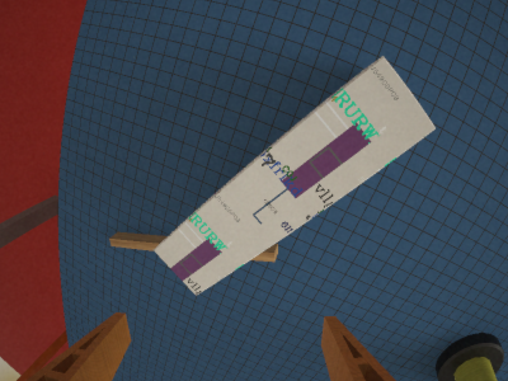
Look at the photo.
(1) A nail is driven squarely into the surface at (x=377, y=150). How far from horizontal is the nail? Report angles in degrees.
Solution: 90
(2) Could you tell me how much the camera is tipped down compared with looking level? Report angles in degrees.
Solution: 66
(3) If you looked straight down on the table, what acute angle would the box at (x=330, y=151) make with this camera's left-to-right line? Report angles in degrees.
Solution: 42
